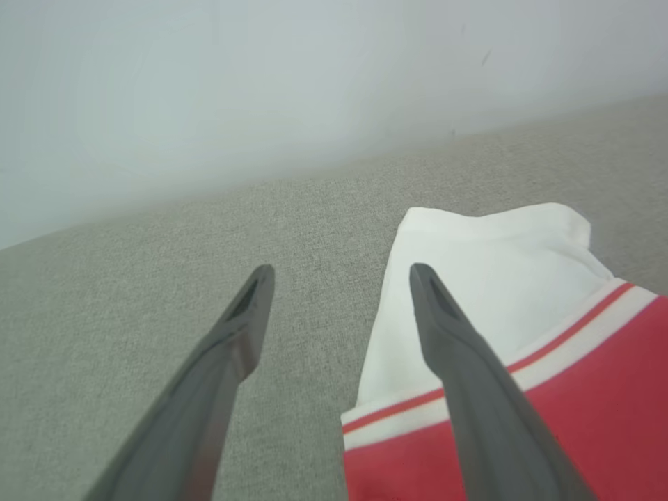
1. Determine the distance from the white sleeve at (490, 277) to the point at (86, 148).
Around 424 millimetres
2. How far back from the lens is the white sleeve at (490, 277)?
Around 187 millimetres
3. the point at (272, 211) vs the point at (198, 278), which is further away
The point at (272, 211)
